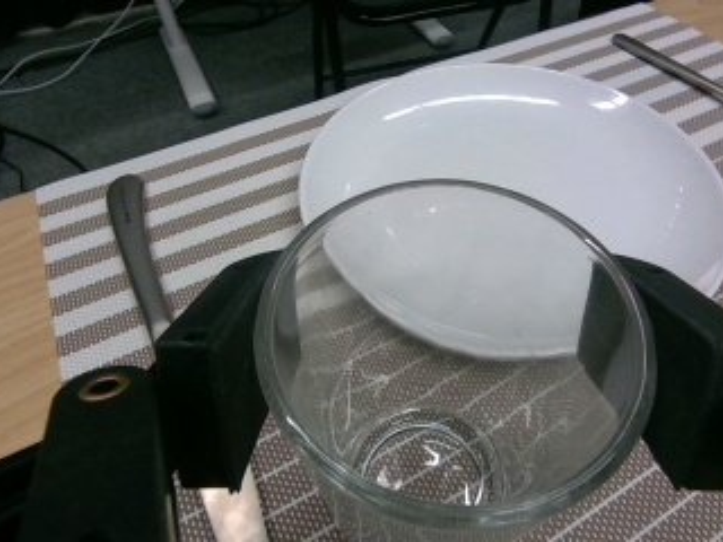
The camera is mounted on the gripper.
Of the surface at (14, 132) and the knife at (136, 242), nearest the camera position is the knife at (136, 242).
Of the surface at (98, 84) and the white plate at (527, 170), nearest the camera position is the white plate at (527, 170).
Of the surface at (181, 134) and the surface at (642, 238), nearest the camera position is the surface at (642, 238).
Of the surface at (500, 380) and the surface at (91, 233), nearest the camera position is the surface at (500, 380).
Seen from the camera, the surface at (12, 319) lies at a depth of 223 mm.
